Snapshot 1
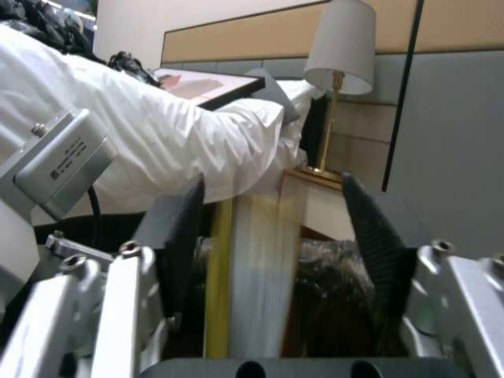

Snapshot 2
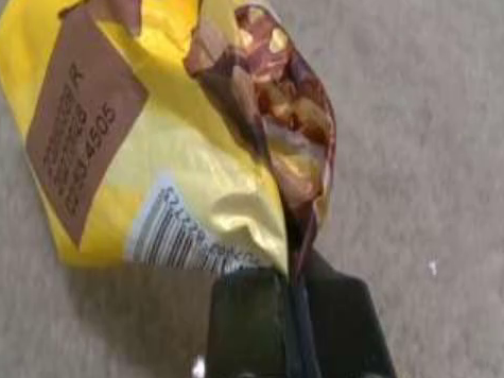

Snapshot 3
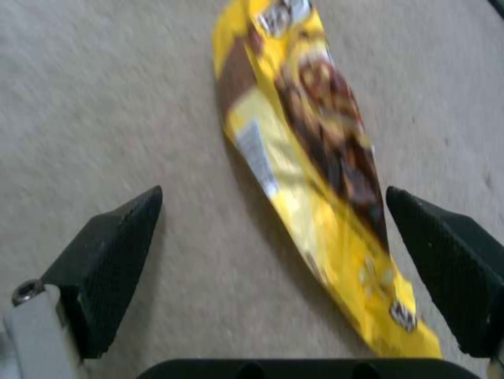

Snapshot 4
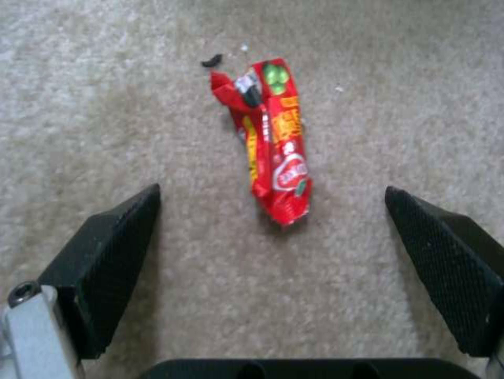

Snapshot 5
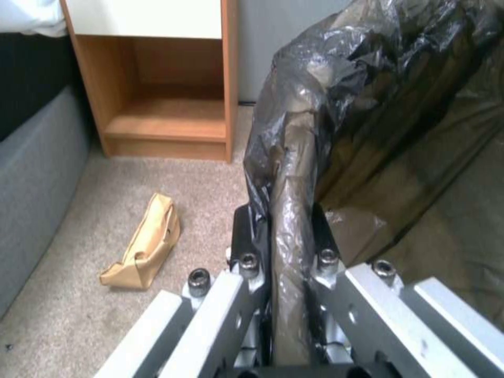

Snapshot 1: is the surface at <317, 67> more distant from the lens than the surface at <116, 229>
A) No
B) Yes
B)
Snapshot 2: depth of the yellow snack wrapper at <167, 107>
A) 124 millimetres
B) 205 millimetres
A)
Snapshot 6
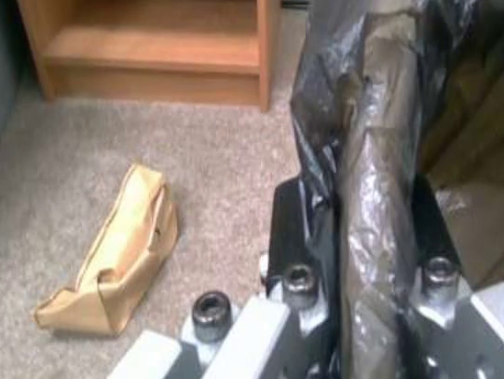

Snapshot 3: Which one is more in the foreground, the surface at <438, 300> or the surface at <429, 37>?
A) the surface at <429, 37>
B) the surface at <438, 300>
B)
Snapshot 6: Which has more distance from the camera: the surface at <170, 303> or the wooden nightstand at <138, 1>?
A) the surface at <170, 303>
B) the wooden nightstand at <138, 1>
B)
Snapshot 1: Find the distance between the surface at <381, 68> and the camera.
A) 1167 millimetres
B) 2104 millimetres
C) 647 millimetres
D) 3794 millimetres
A)
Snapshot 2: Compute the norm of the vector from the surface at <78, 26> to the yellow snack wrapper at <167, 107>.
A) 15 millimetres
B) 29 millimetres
B)
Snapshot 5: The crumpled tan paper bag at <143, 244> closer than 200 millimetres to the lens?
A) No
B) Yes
A)
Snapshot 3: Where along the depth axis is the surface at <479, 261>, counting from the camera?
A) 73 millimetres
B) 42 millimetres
A)
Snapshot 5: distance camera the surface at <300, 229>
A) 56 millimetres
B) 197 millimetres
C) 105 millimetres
C)
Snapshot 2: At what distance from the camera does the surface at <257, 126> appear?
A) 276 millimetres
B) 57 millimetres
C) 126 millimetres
C)
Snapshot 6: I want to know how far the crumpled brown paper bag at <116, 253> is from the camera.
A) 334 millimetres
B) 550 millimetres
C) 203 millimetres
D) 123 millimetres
B)
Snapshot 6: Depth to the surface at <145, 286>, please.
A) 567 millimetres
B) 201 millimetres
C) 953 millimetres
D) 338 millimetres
A)
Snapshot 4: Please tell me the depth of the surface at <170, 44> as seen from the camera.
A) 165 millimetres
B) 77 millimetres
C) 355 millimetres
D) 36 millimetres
A)
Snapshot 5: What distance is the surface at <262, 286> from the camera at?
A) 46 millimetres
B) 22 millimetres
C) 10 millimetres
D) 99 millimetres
D)
